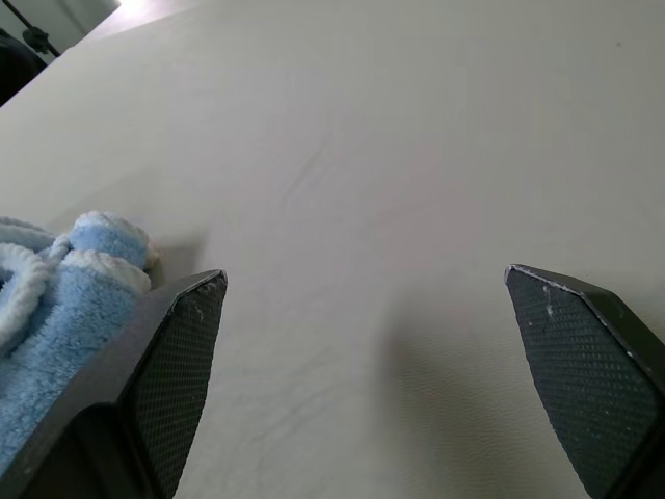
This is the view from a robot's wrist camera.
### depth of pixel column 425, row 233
14.4 centimetres.

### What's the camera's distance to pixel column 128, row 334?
It's 6.6 centimetres away.

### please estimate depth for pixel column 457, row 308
Looks like 12.2 centimetres.

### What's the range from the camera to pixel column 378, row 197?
The camera is 16.2 centimetres from pixel column 378, row 197.

